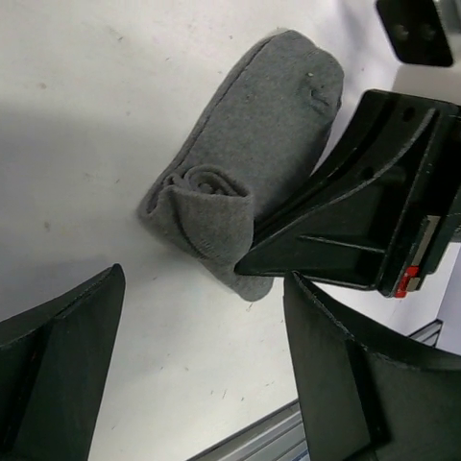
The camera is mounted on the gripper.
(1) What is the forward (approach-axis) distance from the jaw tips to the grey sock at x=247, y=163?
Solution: About 8.0 cm.
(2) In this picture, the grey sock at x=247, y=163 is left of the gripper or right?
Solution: Right.
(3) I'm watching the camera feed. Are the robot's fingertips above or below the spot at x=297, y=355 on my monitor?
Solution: Above.
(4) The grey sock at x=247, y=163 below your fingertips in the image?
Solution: No.
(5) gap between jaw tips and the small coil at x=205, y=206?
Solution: About 3.2 cm.
